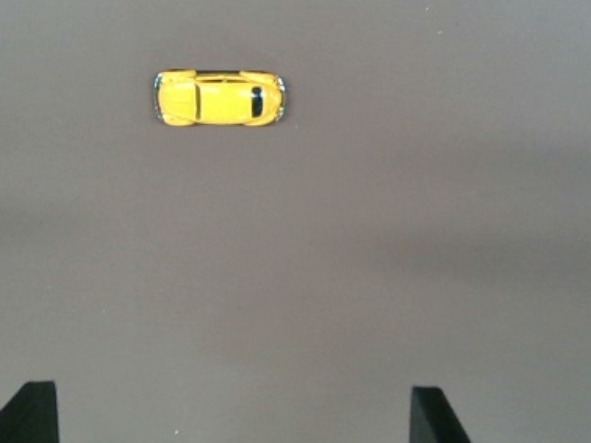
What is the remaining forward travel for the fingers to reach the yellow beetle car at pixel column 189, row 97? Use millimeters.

359

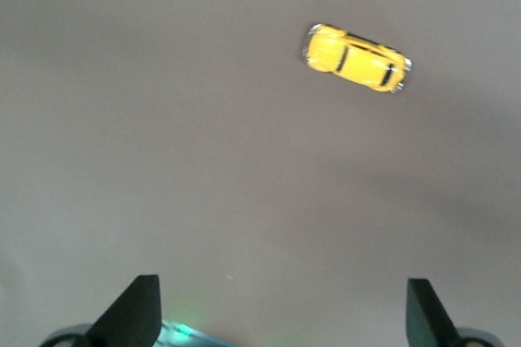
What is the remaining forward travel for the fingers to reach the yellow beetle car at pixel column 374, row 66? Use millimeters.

280

